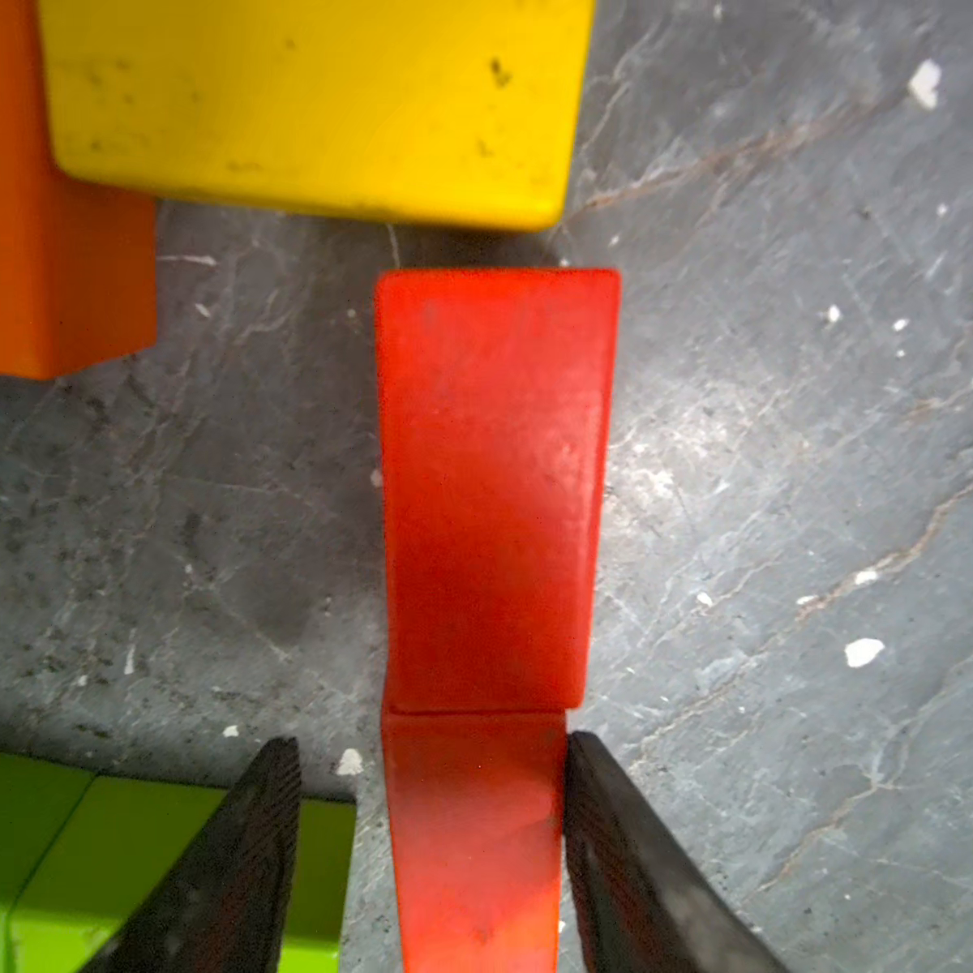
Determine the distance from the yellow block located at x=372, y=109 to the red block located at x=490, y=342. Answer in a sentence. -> distance from the yellow block located at x=372, y=109 to the red block located at x=490, y=342 is roughly 1.1 inches
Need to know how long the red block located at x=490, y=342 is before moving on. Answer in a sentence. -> From one end to the other, the red block located at x=490, y=342 is roughly 2.3 inches.
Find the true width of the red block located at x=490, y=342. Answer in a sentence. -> Measured across, the red block located at x=490, y=342 comes to 1.1 inches.
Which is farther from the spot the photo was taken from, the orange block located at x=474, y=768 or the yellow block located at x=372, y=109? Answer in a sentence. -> Looking at the orange block located at x=474, y=768 and the yellow block located at x=372, y=109, the one further back is the orange block.
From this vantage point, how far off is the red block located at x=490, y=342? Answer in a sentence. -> The estimated depth of the red block located at x=490, y=342 from the camera is 2.6 inches.
